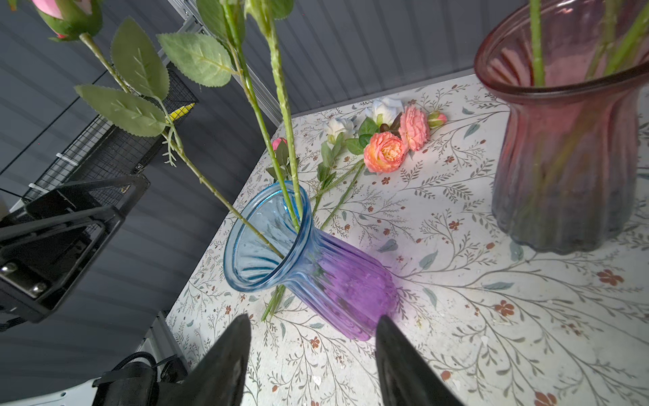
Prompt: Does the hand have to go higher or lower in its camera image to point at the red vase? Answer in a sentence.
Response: In image space, the end effector points at the red vase after moving up.

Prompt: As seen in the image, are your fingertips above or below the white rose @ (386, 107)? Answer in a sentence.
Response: The fingertips appear below the white rose @ (386, 107) in the image.

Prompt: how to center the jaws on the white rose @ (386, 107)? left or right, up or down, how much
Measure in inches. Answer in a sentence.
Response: In the wrist camera view, aligning the jaws with the white rose @ (386, 107) takes a move of 6.0 inches right and 1.3 inches up.

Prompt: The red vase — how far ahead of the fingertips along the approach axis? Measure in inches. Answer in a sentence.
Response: The approach-axis offset between the TCP and the red vase is 3.9 inches.

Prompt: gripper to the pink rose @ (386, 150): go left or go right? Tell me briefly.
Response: The pink rose @ (386, 150) is positioned to the gripper's right.

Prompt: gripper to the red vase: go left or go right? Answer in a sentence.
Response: To center on the red vase, the arm must translate right.

